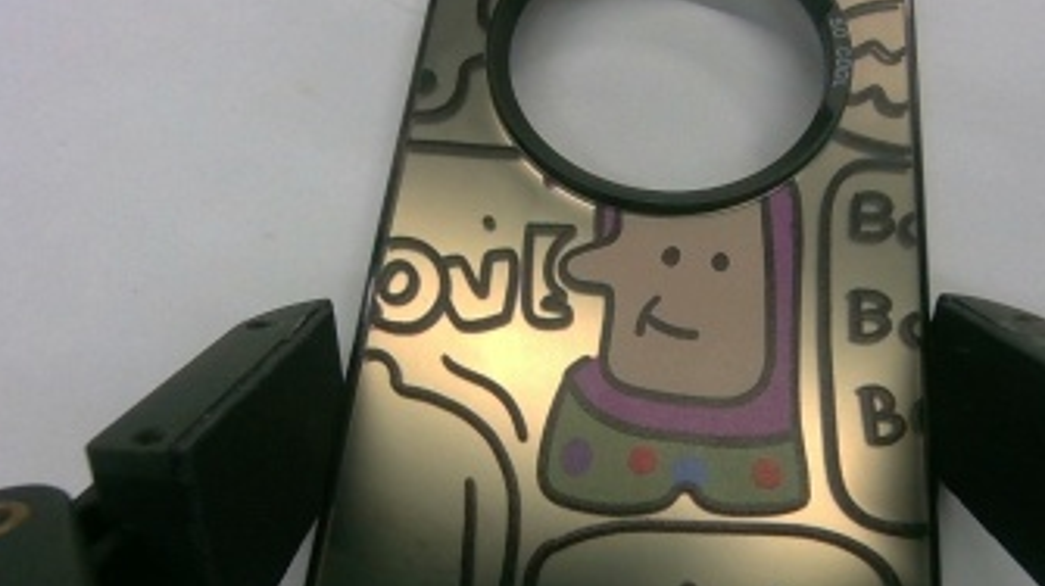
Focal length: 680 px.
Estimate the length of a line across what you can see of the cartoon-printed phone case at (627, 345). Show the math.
True size ≈ 6.9 cm
Edges: (360, 345), (918, 345)
Size in pixels = 918 - 360 = 558 px
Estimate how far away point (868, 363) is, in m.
0.082
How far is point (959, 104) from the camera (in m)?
0.117
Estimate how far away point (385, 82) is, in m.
0.119
